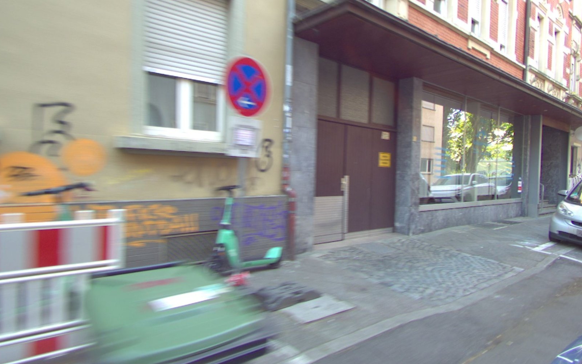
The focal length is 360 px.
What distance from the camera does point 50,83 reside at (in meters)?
3.62

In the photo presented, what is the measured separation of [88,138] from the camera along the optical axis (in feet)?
12.7

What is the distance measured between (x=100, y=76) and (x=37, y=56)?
1.93 ft

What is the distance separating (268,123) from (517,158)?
1113 cm

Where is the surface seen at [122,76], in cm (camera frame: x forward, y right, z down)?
(405, -194, -116)

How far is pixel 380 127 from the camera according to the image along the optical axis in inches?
303

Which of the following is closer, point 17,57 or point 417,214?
point 17,57

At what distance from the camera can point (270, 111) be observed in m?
5.46

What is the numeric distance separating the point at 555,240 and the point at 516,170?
5.44 meters

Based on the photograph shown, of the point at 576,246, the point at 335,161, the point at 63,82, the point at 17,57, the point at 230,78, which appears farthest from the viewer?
the point at 576,246

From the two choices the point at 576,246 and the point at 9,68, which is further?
the point at 576,246

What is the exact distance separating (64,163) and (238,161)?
214 cm

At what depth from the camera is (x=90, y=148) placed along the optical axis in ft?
12.8

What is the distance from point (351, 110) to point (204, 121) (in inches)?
122

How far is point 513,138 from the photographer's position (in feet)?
41.9

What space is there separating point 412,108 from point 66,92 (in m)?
6.61

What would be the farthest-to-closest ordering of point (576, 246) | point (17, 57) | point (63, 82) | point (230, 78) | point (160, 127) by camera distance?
point (576, 246), point (160, 127), point (63, 82), point (17, 57), point (230, 78)

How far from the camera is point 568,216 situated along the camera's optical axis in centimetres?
787

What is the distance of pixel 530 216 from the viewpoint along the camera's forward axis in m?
12.1

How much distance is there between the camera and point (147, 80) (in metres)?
4.82

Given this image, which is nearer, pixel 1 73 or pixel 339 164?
pixel 1 73

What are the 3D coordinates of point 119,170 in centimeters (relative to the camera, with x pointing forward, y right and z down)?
(409, -198, -13)

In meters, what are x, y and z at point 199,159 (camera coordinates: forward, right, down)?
(4.69, -1.21, -0.29)
